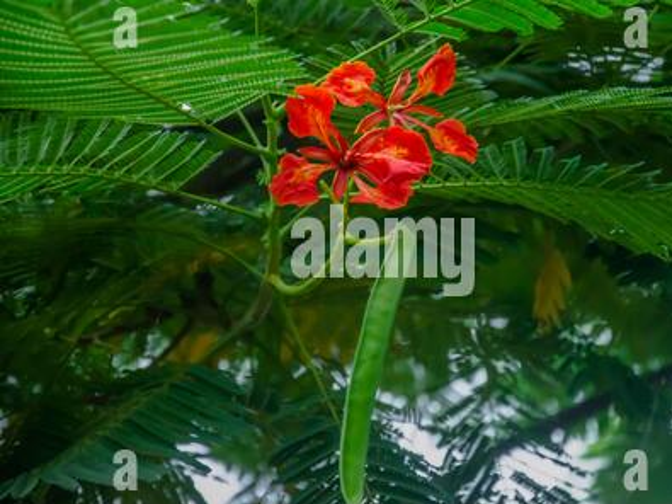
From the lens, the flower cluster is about 1.49 metres away.
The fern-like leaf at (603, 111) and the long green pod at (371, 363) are 0.34 metres apart.
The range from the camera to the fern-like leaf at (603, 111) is 1.62 metres.
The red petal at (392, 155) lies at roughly 1.48 metres from the camera.
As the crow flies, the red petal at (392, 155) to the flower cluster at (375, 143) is 0.02 metres.
